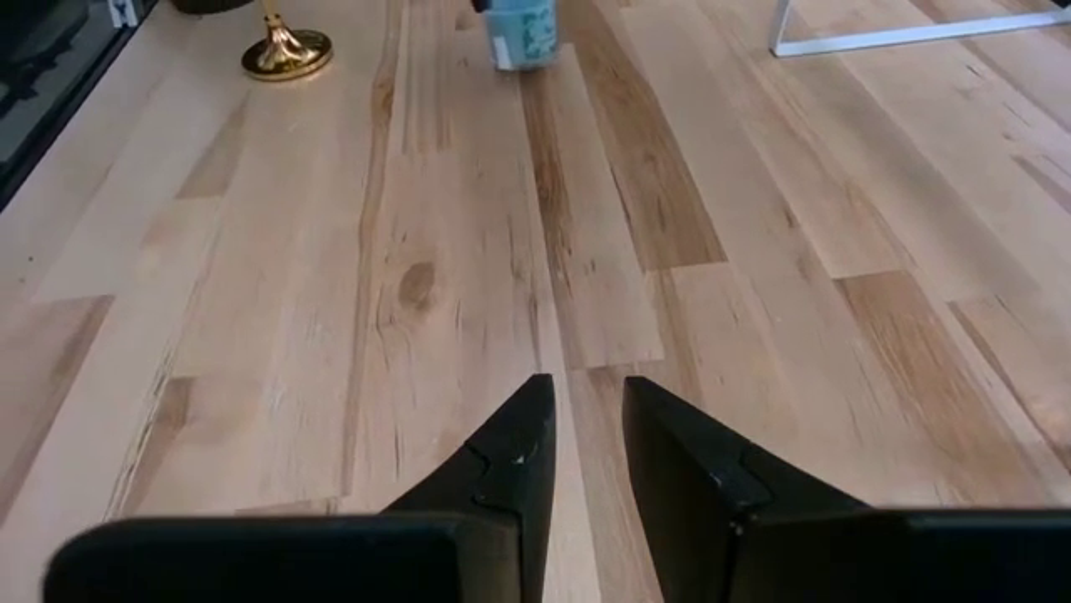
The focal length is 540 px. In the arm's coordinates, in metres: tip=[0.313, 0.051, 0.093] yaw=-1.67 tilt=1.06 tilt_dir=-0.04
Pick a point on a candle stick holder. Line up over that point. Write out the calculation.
Candle stick holder: at (288, 56)
Spot straight below the gripper: (605, 555)
Offset right in the picture ≈ -0.215 m
Offset up in the picture ≈ 0.349 m
Picture right, in the arm's axes = (cos(yaw), sin(yaw)) = (cos(-1.67), sin(-1.67)) = (-0.099, -0.995)
Picture up, in the arm's axes = (-sin(yaw), cos(yaw)) = (0.995, -0.099)
Move = offset right · picture right + offset up · picture up = -0.215 · (-0.099, -0.995) + 0.349 · (0.995, -0.099) = (0.369, 0.179) m
New position = tip + move = (0.313, 0.051) + (0.369, 0.179) = (0.682, 0.230) m
Length of the move = √(0.369² + 0.179²) = 0.410 m
Lined up before moving (within 0.02 m)? 0.410 ≥ 0.02, so no
